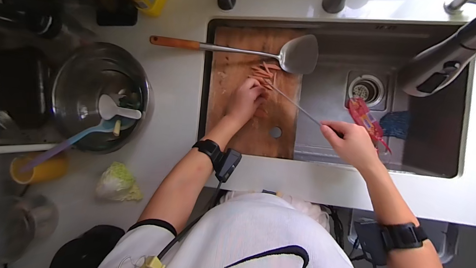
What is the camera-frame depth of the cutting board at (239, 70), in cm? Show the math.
Edges: (262, 27), (248, 154)
Actual size across the view ≈ 34.7 cm
Size in the image = √((262 − 248)² + (154 − 27)²) = 128 px
Focal length ≈ 210 px
Distance from the camera = focal length × actual size ÷ size in the image = 210 × 34.7 ÷ 128 = 56.9 cm
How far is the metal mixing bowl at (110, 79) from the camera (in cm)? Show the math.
Edges: (101, 42), (101, 153)
Actual size across the view ≈ 27.9 cm
Size in the image = 153 − 42 = 111 px
Distance from the camera = focal length × actual size ÷ size in the image = 210 × 27.9 ÷ 111 = 52.8 cm
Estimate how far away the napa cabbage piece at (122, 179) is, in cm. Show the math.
Edges: (95, 190), (141, 191)
Actual size across the view ≈ 11.9 cm
Size in the image = √((141 − 95)² + (191 − 190)²) = 46 px
Distance from the camera = focal length × actual size ÷ size in the image = 210 × 11.9 ÷ 46 = 54.3 cm
